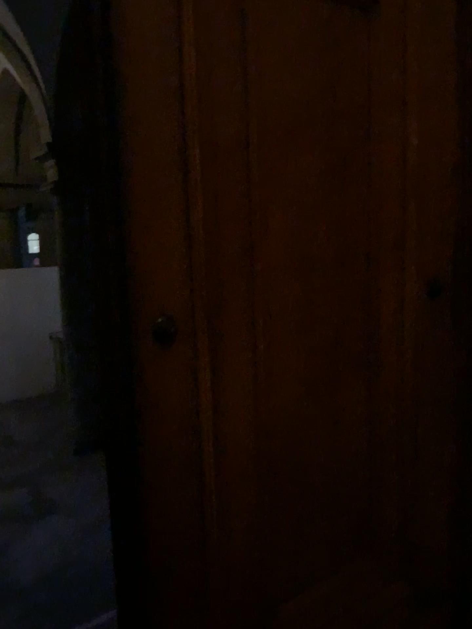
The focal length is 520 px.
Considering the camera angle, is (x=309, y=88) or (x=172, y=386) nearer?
(x=172, y=386)

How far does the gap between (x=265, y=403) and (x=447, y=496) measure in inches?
40.8

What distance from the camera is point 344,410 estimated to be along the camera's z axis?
60.5 inches

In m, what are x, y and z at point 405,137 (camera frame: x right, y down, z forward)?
(0.51, -0.51, 1.58)

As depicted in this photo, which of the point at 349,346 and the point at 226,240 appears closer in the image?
the point at 226,240

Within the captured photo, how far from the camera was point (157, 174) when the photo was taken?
1093 mm

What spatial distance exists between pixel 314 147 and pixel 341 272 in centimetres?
35

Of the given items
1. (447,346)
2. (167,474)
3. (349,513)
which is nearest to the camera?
(167,474)

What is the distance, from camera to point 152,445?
1141 mm

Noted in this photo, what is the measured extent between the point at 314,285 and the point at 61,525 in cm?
404

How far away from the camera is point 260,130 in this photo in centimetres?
127

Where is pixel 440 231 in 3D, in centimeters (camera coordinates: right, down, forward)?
(68, -25, 174)

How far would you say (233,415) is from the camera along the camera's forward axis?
1.28 m

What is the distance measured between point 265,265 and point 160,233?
1.03 ft

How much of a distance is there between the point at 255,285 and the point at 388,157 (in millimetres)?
616

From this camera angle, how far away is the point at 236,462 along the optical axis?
4.26 feet

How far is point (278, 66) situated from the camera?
1280 mm

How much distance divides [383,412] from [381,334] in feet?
0.83

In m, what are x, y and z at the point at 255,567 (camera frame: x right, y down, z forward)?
(0.05, 0.68, 1.37)

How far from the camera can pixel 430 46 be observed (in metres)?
1.61

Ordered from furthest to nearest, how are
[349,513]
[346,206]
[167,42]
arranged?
[349,513] → [346,206] → [167,42]

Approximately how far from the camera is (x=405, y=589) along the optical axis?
1.75m
